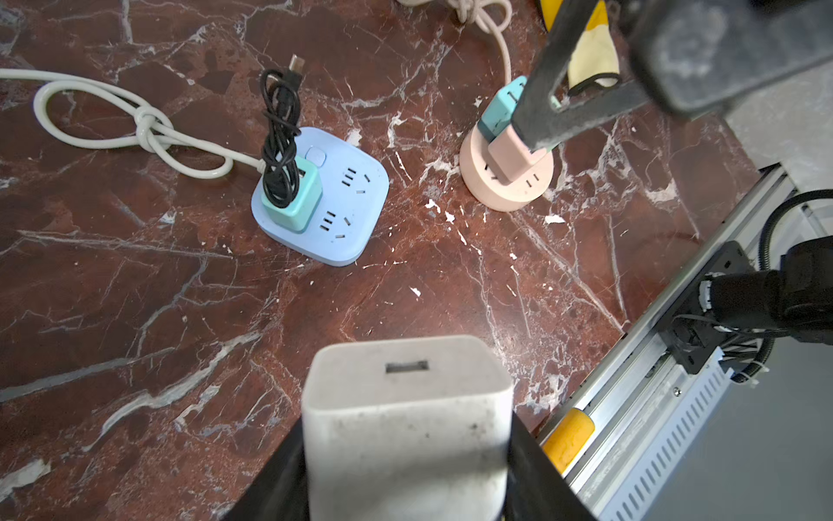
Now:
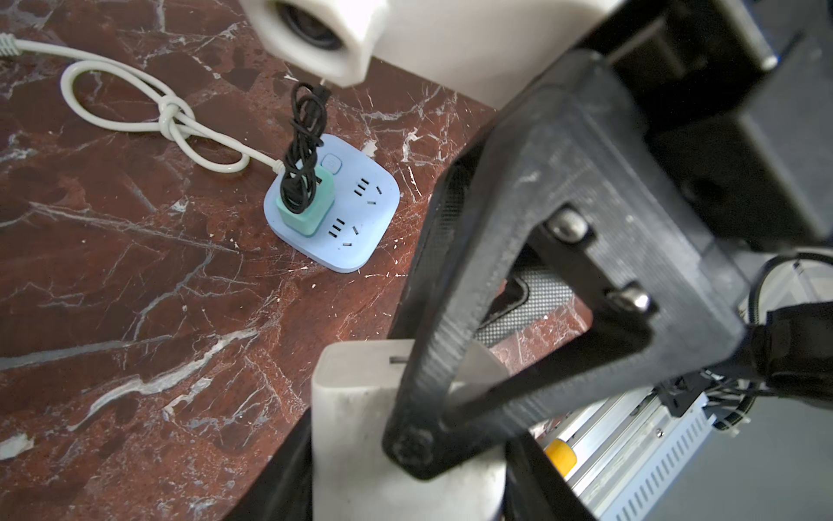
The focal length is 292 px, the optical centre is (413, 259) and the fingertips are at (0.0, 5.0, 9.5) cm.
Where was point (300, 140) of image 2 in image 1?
[276, 131]
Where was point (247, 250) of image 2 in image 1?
[240, 254]
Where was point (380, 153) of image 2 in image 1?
[365, 142]
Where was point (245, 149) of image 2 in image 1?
[228, 152]
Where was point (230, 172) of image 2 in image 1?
[214, 177]
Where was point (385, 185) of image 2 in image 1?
[373, 172]
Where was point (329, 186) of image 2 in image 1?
[314, 178]
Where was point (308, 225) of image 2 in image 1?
[297, 220]
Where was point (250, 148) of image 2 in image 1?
[232, 150]
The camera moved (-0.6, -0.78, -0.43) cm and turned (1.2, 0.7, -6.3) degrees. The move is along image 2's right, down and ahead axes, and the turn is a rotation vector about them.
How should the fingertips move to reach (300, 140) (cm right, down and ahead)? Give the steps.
In image 1: (276, 131)
Lens distortion: small
Corrected for the turn = (276, 131) rotated by (-1.2, -0.7, 6.3) degrees = (287, 123)
Shift in y = 123 - 140 = -17 px
Pixels from centre = 123 - 259 = -136 px
Depth = (focal length × move down - pixels from centre × move ahead) / shift = (292 × (-0.78) - (-136) × (-0.43)) / (-17) = (-227.76 - 58.48) / (-17) = -286.24 / (-17) = 16.8 cm
Right of the camera ≈ -6.6 cm
Down from the camera ≈ -6.4 cm
From the fingertips = (right, down, depth) - fingertips = (-6.6, -6.4, 16.8) - (0.0, 5.0, 9.5) = (-6.6, -11.4, 7.3) cm
Between the fingers? no
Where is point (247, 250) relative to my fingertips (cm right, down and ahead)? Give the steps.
In image 1: (240, 254)
Lens distortion: small
Corrected for the turn = (240, 254) rotated by (-1.2, -0.7, 6.3) degrees = (237, 241)
Shift in x = 237 - 247 = -10 px
Pixels from centre = 237 - 413 = -176 px
Depth = (focal length × move right - pixels from centre × move ahead) / shift = (292 × (-0.6) - (-176) × (-0.43)) / (-10) = (-175.2 - 75.68) / (-10) = -250.88 / (-10) = 25.1 cm
Right of the camera = (x - centre x) × depth / focal length = (247 - 413) × 25.1 / 292 = -14.3 cm
Down from the camera = (y - centre y) × depth / focal length = (250 - 259) × 25.1 / 292 = -0.8 cm
From the fingertips = (right, down, depth) - fingertips = (-14.3, -0.8, 25.1) - (0.0, 5.0, 9.5) = (-14.3, -5.8, 15.6) cm
Between the fingers? no
